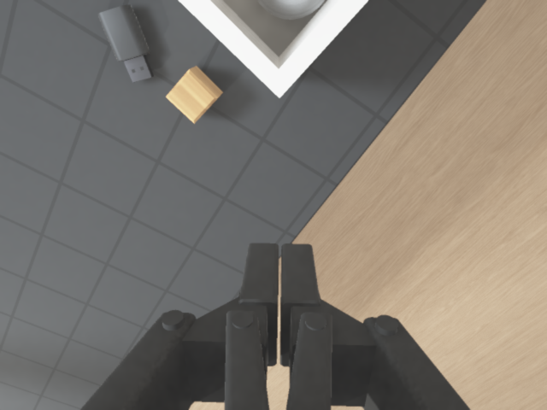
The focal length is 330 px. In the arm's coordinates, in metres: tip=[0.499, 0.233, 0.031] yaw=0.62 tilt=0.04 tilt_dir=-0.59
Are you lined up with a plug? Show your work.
Plug: at (127, 41)
Where the gripper would land: (279, 149)
Gap right in the image ≈ -0.082 m
Gap up in the image ≈ 0.062 m
Image right, in the arm's axes = (cos(yaw), sin(yaw)) = (cos(0.62), sin(0.62)) = (0.814, 0.581)
Image up, in the arm's axes = (-sin(yaw), cos(yaw)) = (-0.581, 0.814)
Move = gap right × image right + gap up × image up = -0.082 × (0.814, 0.581) + 0.062 × (-0.581, 0.814) = (-0.103, 0.003) m
Goal = tip + move = (0.499, 0.233) + (-0.103, 0.003) = (0.396, 0.236) m
Distance to move = √((-0.103)² + 0.003²) = 0.103 m
Lined up (within 0.02 m)? 0.103 ≥ 0.02, so no
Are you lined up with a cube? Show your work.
Cube: at (194, 94)
Where the gripper would land: (279, 149)
Gap right in the image ≈ -0.047 m
Gap up in the image ≈ 0.038 m
Image right, in the arm's axes = (cos(yaw), sin(yaw)) = (cos(0.62), sin(0.62)) = (0.814, 0.581)
Image up, in the arm's axes = (-sin(yaw), cos(yaw)) = (-0.581, 0.814)
Move = gap right × image right + gap up × image up = -0.047 × (0.814, 0.581) + 0.038 × (-0.581, 0.814) = (-0.060, 0.004) m
Goal = tip + move = (0.499, 0.233) + (-0.060, 0.004) = (0.439, 0.237) m
Distance to move = √((-0.060)² + 0.004²) = 0.060 m
Lined up (within 0.02 m)? 0.060 ≥ 0.02, so no
